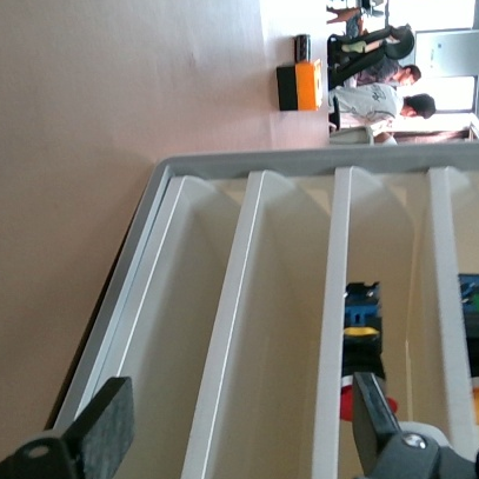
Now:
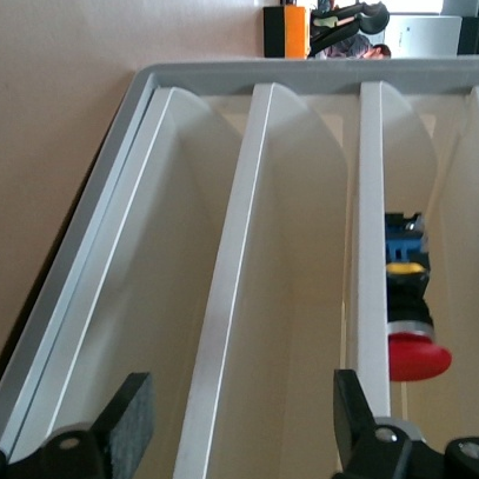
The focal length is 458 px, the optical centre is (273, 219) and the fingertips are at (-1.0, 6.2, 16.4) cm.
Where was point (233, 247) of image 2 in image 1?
[230, 303]
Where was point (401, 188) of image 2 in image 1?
[380, 250]
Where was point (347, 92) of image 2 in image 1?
[327, 173]
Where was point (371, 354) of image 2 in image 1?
[325, 404]
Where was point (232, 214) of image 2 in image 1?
[229, 278]
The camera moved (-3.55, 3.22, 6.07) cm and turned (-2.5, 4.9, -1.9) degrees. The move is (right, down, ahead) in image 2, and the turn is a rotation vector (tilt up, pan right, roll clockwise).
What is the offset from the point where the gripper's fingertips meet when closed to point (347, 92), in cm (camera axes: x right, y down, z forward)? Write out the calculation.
In image 1: (327, 173)
Lens distortion: small
With the camera's turn undone = (327, 173) rotated by (2.5, -4.9, 1.9) degrees = (290, 154)
Parallax in y = 154 - 92 = 62 px
Pixels from centre = 154 - 219 = -65 px
Depth = (focal length · move down - pixels from centre · move ahead) / parallax = (458 · 3.22 - (-65) · 6.07) / 62 = (1474.76 - (-394.55)) / 62 = 1869.31 / 62 = 30.2 cm
Right of the camera = (x - centre x) · depth / focal length = (347 - 273) · 30.2 / 458 = 4.9 cm
Down from the camera = (y - centre y) · depth / focal length = (92 - 219) · 30.2 / 458 = -8.4 cm
Offset = (right, down, depth) - fingertips = (4.9, -8.4, 30.2) - (-1.0, 6.2, 16.4) = (5.9, -14.6, 13.8) cm
If I closed now, would that point be between the fingertips? no
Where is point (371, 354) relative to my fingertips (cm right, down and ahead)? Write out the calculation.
In image 1: (325, 404)
Lens distortion: small
With the camera's turn undone = (325, 404) rotated by (2.5, -4.9, 1.9) degrees = (279, 381)
Parallax in x = 279 - 371 = -92 px
Pixels from centre = 279 - 273 = 6 px
Depth = (focal length · move right - pixels from centre · move ahead) / parallax = (458 · (-3.55) - 6 · 6.07) / (-92) = (-1625.9 - 36.42) / (-92) = -1662.32 / (-92) = 18.1 cm
Right of the camera = (x - centre x) · depth / focal length = (371 - 273) · 18.1 / 458 = 3.9 cm
Down from the camera = (y - centre y) · depth / focal length = (354 - 219) · 18.1 / 458 = 5.3 cm
Offset = (right, down, depth) - fingertips = (3.9, 5.3, 18.1) - (-1.0, 6.2, 16.4) = (4.9, -0.9, 1.7) cm
If I closed now, would that point be between the fingertips? no
